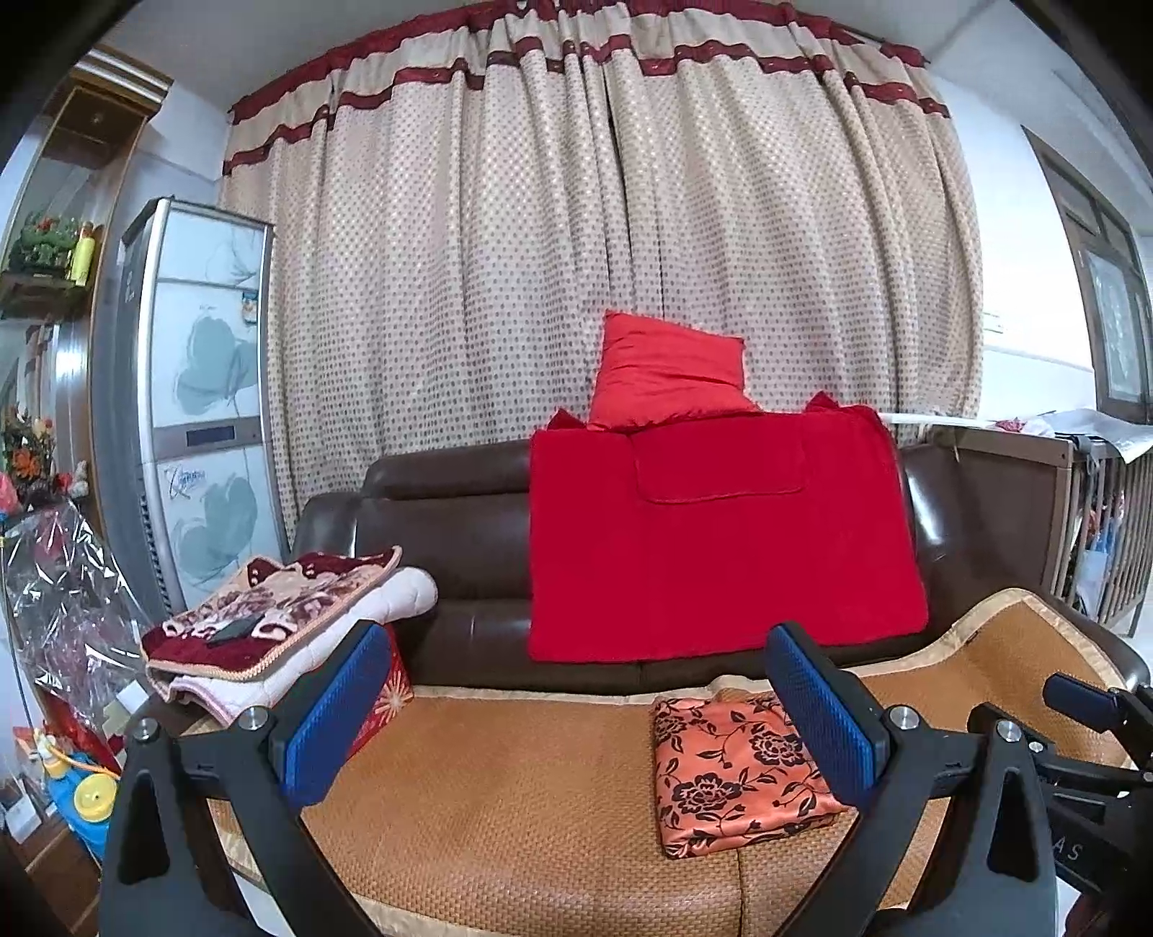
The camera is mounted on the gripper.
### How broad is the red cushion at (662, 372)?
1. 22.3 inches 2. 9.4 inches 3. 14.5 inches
3

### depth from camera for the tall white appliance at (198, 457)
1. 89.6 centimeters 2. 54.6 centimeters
1

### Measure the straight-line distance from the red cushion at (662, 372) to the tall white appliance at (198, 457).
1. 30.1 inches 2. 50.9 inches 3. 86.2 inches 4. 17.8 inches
2

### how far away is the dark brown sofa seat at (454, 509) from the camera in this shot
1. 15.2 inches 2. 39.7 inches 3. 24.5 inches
2

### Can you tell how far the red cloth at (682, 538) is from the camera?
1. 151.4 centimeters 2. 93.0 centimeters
2

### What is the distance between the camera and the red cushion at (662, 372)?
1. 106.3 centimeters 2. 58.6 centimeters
1

